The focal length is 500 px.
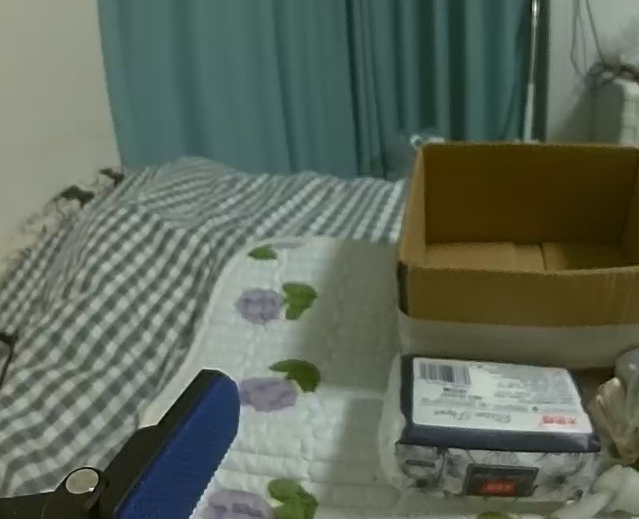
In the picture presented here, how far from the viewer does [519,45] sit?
6.387 feet

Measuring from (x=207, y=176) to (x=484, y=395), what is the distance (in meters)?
0.583

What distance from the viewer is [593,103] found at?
185.2 cm

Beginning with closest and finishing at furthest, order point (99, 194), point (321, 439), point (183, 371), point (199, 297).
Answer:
point (321, 439) < point (183, 371) < point (199, 297) < point (99, 194)

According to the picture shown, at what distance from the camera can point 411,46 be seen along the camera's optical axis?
82.28 inches

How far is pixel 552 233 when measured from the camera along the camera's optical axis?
45.2 centimetres

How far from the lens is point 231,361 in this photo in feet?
1.286

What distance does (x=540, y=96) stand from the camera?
1.966 meters

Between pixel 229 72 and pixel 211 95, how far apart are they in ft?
0.382

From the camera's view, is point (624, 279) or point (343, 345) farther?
point (343, 345)

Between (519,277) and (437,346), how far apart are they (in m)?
0.077

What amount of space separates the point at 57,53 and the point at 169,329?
51.8 centimetres

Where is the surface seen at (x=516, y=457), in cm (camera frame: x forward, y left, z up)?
(23.0, -9.8, -10.6)

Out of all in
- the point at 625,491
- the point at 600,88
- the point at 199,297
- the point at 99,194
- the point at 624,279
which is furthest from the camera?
the point at 600,88

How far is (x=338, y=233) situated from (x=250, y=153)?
976 millimetres

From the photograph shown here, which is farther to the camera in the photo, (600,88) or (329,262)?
(600,88)

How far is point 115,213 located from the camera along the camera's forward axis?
0.509 m

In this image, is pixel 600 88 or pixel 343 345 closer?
pixel 343 345

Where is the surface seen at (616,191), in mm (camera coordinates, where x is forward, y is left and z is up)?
(409, -281, 65)

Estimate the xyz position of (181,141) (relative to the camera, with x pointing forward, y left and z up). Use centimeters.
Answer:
(114.7, 34.4, 27.5)

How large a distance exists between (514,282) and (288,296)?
0.225m

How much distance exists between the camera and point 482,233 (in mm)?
471

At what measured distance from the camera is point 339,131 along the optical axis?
6.951 ft
